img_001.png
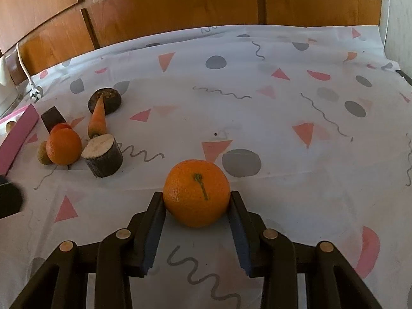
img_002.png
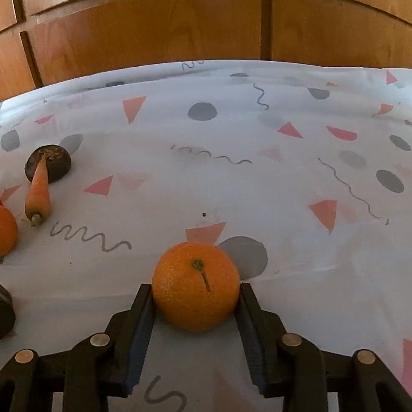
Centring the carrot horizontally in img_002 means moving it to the right.
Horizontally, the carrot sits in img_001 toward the left.
